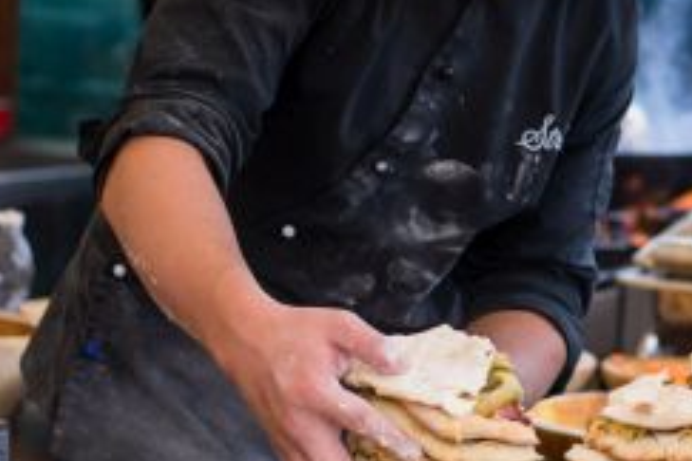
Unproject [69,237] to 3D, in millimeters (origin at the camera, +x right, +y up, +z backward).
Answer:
(-839, -21, -7423)

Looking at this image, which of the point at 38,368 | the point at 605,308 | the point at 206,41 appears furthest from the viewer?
the point at 605,308

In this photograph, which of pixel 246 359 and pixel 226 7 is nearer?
pixel 246 359

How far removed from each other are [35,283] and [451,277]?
3.78 metres

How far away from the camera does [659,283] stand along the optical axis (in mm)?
5165

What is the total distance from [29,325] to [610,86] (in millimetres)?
1714

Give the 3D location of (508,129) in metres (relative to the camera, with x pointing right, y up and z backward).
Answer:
(0.23, 0.14, -3.42)

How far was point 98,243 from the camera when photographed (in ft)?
11.4

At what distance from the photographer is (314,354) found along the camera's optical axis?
8.31 feet

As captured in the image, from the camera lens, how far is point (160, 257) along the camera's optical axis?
2.77 meters

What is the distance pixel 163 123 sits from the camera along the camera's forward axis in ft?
9.36

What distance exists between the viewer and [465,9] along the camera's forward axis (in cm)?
337

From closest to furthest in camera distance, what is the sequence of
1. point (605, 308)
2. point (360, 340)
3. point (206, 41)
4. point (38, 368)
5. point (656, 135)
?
point (360, 340)
point (206, 41)
point (38, 368)
point (605, 308)
point (656, 135)

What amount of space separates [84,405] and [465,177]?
2.06 feet

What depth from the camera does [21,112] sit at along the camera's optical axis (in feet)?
29.5

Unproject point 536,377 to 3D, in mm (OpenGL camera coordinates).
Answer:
(272, -209, -3455)

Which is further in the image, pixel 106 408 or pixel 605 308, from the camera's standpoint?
pixel 605 308

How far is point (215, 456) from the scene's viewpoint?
3.46m

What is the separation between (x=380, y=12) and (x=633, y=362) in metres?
1.72

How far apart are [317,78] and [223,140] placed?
41 centimetres

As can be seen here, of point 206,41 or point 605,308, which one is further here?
point 605,308

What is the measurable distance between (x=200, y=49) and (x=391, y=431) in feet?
2.32

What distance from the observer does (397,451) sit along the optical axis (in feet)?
8.29
